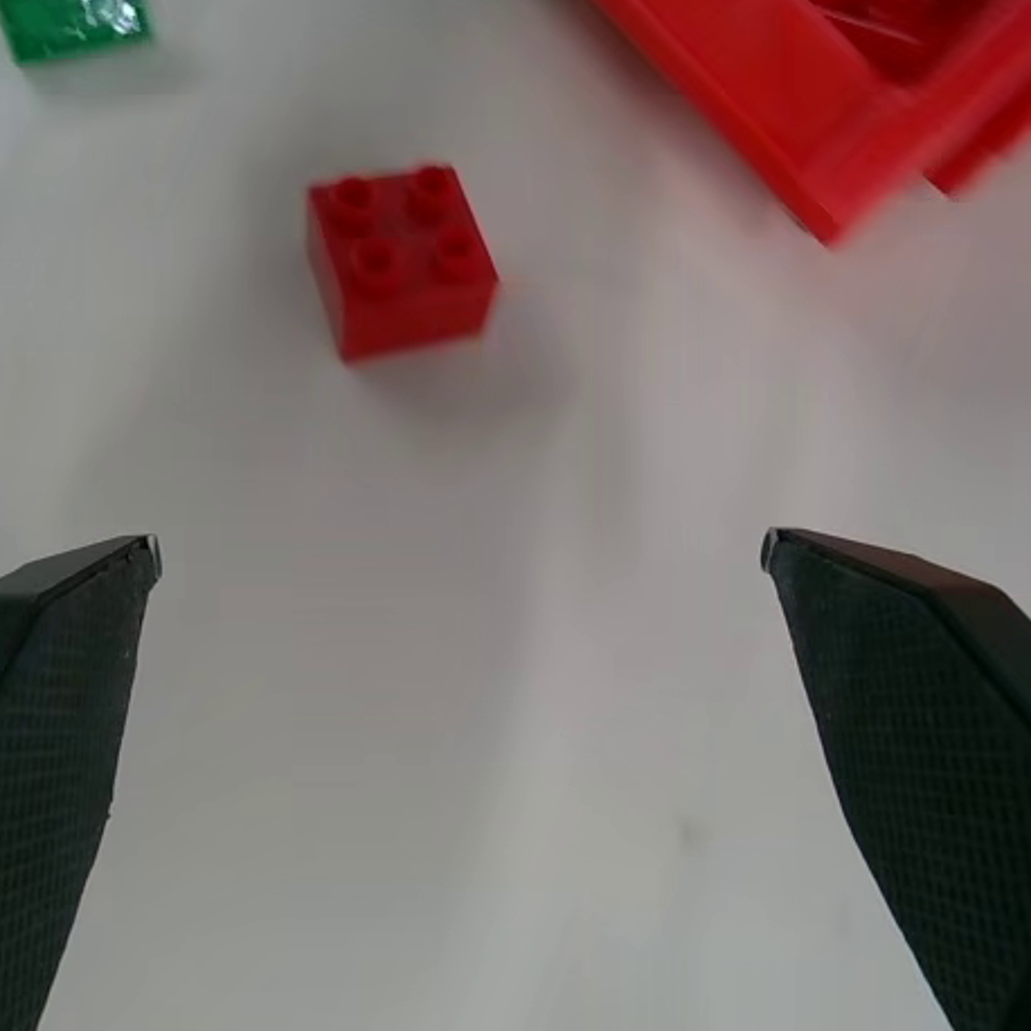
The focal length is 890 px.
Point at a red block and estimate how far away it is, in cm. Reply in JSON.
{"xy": [399, 257], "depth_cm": 16.6}
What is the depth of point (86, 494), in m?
0.168
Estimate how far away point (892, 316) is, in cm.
20.2
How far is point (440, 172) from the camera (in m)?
0.177
